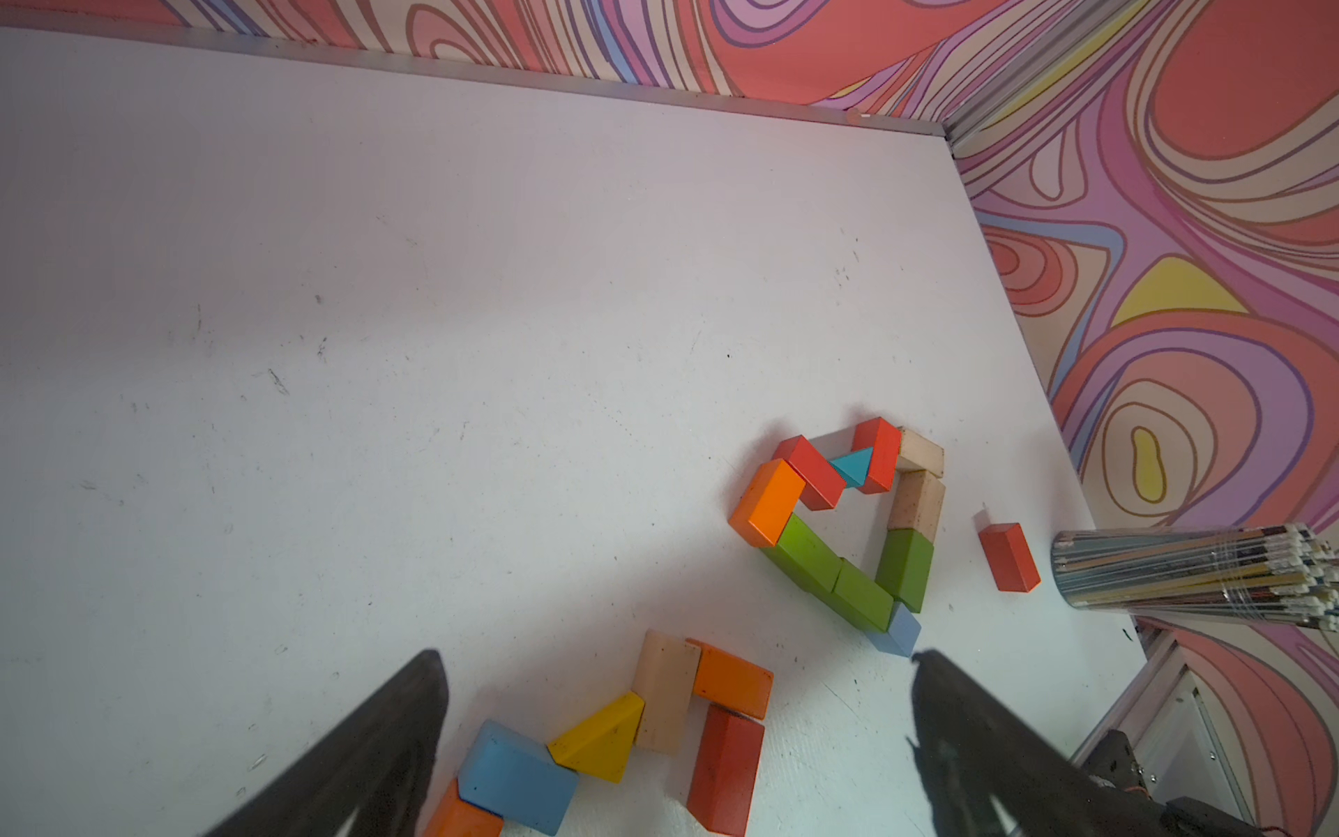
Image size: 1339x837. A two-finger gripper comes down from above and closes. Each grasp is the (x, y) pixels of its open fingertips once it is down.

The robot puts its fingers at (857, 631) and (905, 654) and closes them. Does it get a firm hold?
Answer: No

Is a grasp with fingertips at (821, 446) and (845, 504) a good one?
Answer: Yes

